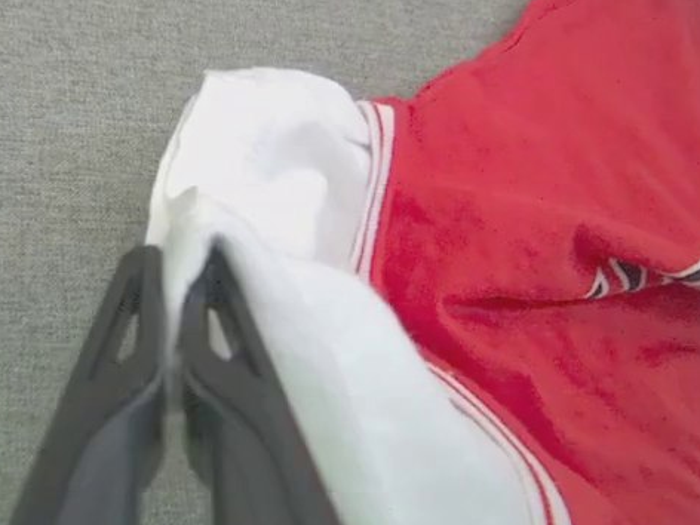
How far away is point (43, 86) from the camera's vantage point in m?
0.179

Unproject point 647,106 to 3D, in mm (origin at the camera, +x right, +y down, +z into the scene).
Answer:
(101, -56, 284)

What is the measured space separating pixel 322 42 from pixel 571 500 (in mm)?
142

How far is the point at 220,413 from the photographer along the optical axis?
0.251 ft

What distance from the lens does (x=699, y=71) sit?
0.309m

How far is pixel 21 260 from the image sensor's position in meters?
0.162

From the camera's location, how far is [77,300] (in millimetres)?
166

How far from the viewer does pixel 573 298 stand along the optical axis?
21.7cm

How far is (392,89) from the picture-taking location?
23.4cm

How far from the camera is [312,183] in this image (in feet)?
0.530

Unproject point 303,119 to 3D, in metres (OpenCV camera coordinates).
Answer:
(-0.010, -0.031, 0.159)

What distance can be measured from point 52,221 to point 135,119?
39mm

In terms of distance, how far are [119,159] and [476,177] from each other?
104mm

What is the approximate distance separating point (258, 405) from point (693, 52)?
0.292 meters

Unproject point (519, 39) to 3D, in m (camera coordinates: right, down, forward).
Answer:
(0.057, -0.078, 0.270)

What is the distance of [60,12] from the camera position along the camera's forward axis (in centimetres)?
19.0
